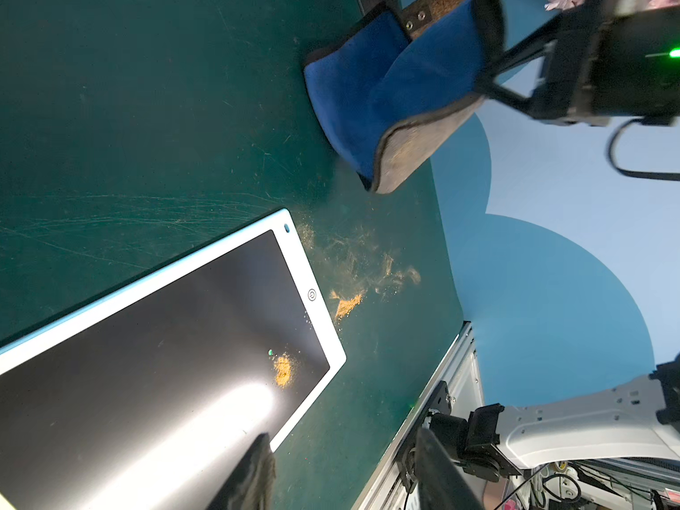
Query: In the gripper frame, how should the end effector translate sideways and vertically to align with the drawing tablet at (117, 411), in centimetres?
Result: 15.0 centimetres left / 8.3 centimetres down
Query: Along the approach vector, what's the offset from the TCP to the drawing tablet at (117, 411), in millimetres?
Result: 71 millimetres
